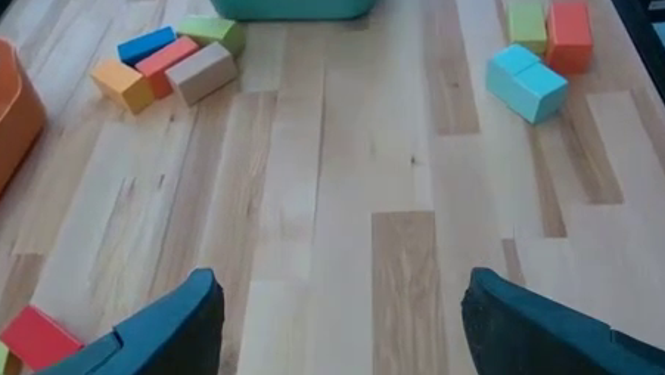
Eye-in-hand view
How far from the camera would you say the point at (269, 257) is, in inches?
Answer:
14 inches.
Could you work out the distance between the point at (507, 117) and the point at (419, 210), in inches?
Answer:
My estimate is 5 inches.
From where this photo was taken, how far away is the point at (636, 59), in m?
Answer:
Looks like 0.44 meters.
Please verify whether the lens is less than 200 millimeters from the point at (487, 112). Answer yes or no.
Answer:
No.
